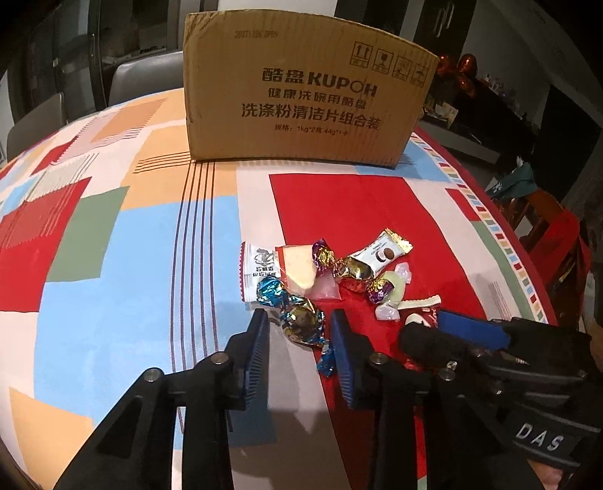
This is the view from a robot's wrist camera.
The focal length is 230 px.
Give me the depth of the spot at pixel (215,145). (Unit: cm) No need to be exact.
19cm
Give me the depth of the spot at pixel (306,294). (Unit: cm) No need to be exact.
14cm
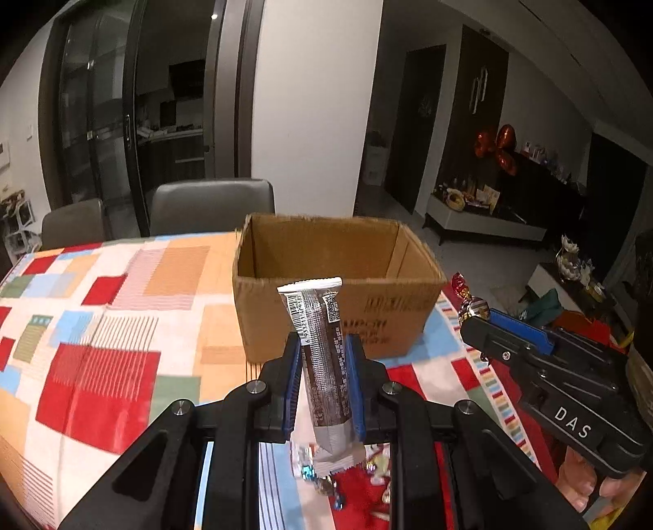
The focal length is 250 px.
Give me the depth of the spot at pixel (338,68). (Unit: cm) No need to be exact.
92cm
Give me the depth of the spot at pixel (376,89). (Unit: cm) No need to be exact.
280cm
